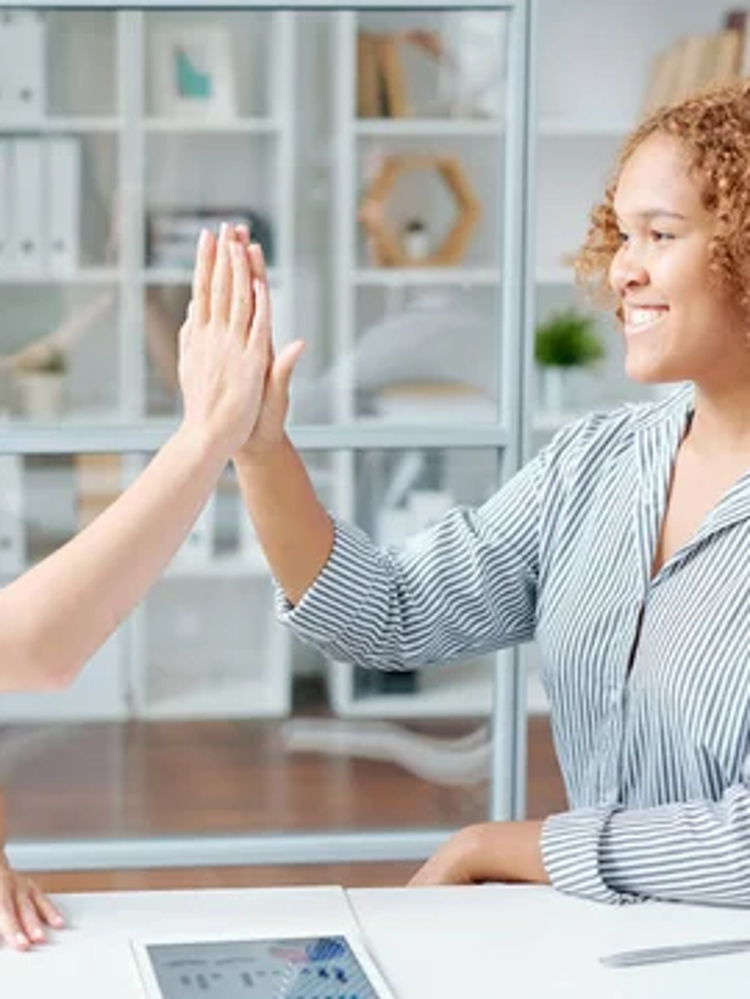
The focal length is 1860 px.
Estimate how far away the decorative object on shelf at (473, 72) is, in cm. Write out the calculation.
Opposite edges: (473, 12), (473, 119)
True size ≈ 18.1 cm
Size in the image = 119 - 12 = 107 px
Depth = focal length * true size / size in the image = 1860 * 18.1 / 107 = 314.6 cm
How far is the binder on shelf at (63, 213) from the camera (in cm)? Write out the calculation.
Opposite edges: (63, 137), (61, 273)
True size ≈ 23.1 cm
Size in the image = sqrt((63 - 61)^2 + (273 - 137)^2) = 136 px
Depth = focal length * true size / size in the image = 1860 * 23.1 / 136 = 315.9 cm
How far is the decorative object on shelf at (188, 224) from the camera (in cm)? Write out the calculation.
Opposite edges: (147, 238), (272, 238)
True size ≈ 21.3 cm
Size in the image = 272 - 147 = 125 px
Depth = focal length * true size / size in the image = 1860 * 21.3 / 125 = 316.9 cm
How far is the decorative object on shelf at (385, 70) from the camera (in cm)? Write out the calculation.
Opposite edges: (381, 33), (383, 118)
True size ≈ 14.4 cm
Size in the image = sqrt((383 - 381)^2 + (118 - 33)^2) = 85 px
Depth = focal length * true size / size in the image = 1860 * 14.4 / 85 = 315.1 cm
